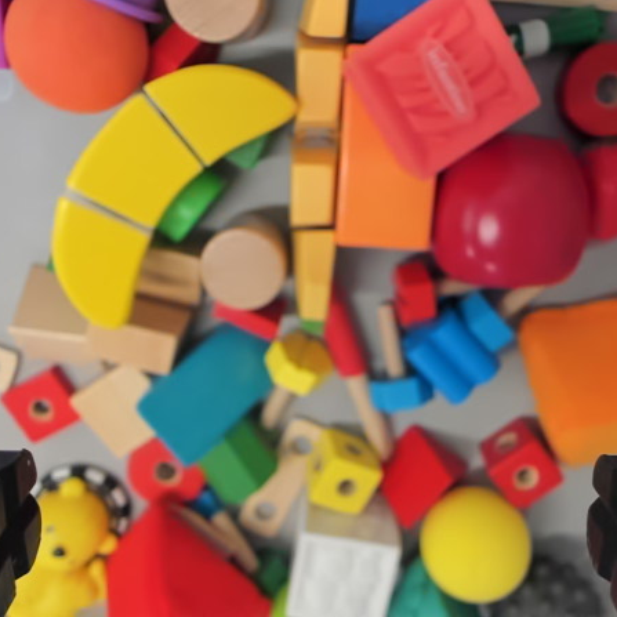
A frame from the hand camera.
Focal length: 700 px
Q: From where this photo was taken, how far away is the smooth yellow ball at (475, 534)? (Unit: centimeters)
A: It's about 38.7 centimeters away.
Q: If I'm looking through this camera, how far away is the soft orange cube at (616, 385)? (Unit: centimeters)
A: Its depth is about 36.6 centimeters.
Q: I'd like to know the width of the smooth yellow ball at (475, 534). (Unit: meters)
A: Around 0.063 meters, I'd say.
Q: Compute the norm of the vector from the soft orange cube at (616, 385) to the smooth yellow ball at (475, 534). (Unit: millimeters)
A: About 112 millimeters, straight-line.
